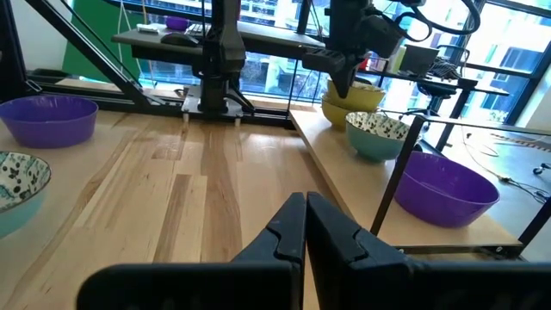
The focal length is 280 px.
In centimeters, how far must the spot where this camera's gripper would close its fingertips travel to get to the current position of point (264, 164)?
36.3

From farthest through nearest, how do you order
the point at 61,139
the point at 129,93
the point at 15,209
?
1. the point at 129,93
2. the point at 61,139
3. the point at 15,209

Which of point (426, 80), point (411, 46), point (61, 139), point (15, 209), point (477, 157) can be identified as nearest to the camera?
point (15, 209)

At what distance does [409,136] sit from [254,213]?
8.32 inches

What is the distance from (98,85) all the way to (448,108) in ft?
12.155

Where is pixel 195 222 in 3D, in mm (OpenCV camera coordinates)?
(-99, 76, 327)

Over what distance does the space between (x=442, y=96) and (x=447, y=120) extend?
10.212 feet

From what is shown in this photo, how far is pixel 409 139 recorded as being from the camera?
0.220 meters

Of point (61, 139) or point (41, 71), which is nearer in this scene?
point (61, 139)

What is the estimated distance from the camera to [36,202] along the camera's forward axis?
25.2cm

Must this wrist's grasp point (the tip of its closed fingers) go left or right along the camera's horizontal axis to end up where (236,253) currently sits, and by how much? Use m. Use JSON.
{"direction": "left", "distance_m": 0.058}

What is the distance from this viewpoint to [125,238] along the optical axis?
28.9 centimetres

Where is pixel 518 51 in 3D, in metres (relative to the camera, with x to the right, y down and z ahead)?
(3.087, -1.373, 3.657)

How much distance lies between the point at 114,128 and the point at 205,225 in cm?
29.3

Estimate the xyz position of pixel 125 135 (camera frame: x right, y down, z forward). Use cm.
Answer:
(-26.5, -3.6, 47.6)

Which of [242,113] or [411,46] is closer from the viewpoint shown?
[242,113]

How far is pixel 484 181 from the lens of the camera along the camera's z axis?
0.351 metres

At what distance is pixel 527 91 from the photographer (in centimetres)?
388.0

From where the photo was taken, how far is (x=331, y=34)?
1.394ft

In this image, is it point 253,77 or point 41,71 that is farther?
point 253,77

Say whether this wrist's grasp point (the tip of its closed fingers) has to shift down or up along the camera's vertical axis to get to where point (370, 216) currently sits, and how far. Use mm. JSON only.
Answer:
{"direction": "down", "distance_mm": 49}

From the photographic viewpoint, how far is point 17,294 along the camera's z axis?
224mm

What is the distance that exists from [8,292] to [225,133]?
38.2 cm

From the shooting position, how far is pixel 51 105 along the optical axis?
1.509 feet

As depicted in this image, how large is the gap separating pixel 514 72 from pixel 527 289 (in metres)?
4.940

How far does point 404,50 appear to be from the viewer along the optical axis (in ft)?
7.180

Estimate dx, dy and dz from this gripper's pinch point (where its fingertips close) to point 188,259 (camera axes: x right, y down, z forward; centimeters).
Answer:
(-10.3, 8.4, 17.0)
